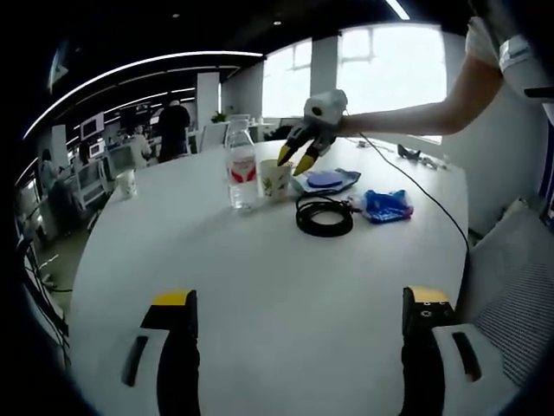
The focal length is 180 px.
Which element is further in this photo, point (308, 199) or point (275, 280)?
point (308, 199)

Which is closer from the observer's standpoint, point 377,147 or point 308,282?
point 308,282

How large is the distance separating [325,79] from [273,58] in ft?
6.225

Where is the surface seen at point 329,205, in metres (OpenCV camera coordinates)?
(0.070, -0.016, 0.368)

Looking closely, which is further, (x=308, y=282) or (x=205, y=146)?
(x=205, y=146)

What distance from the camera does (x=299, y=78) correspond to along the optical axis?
118.46 inches

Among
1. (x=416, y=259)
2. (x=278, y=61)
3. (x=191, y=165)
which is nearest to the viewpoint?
(x=416, y=259)

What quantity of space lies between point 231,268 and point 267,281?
0.055 metres

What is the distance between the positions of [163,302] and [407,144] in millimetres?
2635

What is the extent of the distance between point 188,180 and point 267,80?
178.30 inches

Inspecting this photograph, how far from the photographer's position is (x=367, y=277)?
0.721 ft

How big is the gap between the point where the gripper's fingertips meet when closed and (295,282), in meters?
0.096

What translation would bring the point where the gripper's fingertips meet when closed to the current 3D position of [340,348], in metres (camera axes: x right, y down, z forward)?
(0.047, 0.081, 0.014)

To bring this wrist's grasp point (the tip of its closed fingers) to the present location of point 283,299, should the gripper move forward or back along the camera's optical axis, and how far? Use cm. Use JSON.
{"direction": "forward", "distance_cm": 6.9}

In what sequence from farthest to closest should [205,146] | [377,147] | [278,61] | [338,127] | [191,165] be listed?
[278,61]
[205,146]
[377,147]
[191,165]
[338,127]

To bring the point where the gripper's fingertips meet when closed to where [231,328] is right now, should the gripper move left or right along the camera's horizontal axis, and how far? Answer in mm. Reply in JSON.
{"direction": "left", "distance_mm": 63}

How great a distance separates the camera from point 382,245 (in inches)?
10.84

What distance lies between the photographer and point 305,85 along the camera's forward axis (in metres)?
2.975

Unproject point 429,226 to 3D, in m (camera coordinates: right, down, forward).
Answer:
(0.299, 0.029, 0.326)

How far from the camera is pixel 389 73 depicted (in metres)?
1.734

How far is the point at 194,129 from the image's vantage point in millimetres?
4477

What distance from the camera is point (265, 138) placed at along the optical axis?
2.789 m

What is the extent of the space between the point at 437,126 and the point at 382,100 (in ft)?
8.004

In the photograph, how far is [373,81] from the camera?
199.1 centimetres

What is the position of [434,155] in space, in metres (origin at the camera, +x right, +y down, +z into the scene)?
(1.745, -0.727, 1.726)

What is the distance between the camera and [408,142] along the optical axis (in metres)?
1.954

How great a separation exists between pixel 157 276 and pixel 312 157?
1.142ft
